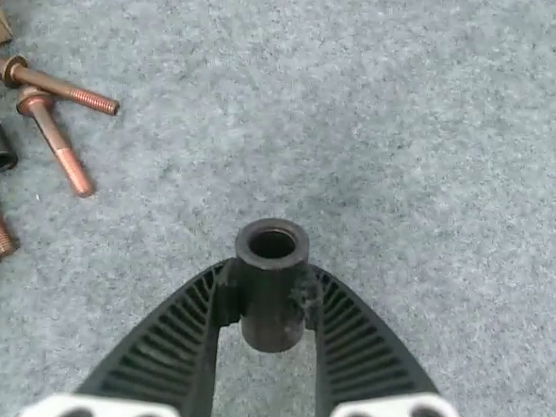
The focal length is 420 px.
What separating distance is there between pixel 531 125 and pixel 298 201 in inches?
6.71

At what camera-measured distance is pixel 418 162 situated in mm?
270

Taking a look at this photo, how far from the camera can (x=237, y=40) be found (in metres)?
0.298

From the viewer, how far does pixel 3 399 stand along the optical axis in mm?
215

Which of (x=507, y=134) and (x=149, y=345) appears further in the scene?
(x=507, y=134)

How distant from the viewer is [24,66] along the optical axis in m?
0.277

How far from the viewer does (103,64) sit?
0.286 m

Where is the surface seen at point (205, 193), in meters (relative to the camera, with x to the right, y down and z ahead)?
(-0.043, -0.009, 0.257)

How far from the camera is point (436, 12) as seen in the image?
12.35 inches

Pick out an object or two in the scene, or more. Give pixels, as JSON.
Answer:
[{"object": "black sleeve", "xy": [270, 260]}]

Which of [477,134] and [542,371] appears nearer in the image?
[542,371]

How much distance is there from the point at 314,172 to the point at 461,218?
95 millimetres

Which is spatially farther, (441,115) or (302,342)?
(441,115)

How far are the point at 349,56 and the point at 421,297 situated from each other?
0.171 meters

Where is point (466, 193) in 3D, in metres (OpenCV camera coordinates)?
(0.118, -0.009, 0.264)

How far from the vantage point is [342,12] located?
1.017 feet

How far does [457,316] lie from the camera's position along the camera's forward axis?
0.237 meters

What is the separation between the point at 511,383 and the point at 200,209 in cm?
19.7
